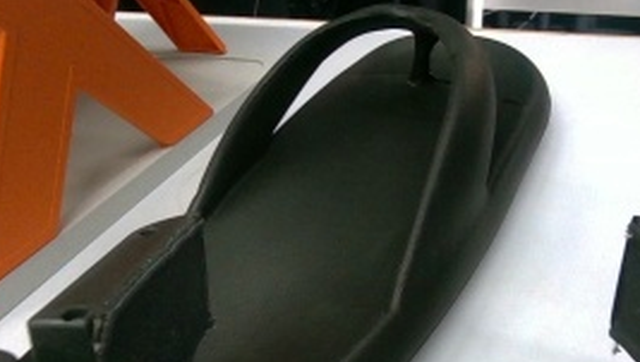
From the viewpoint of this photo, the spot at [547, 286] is 17.3 cm away.
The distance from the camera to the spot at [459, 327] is 16.3 cm.
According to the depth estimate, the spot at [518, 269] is 18.1 cm from the camera.
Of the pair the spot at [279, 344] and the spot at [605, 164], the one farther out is the spot at [605, 164].
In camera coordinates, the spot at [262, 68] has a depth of 34.4 cm.
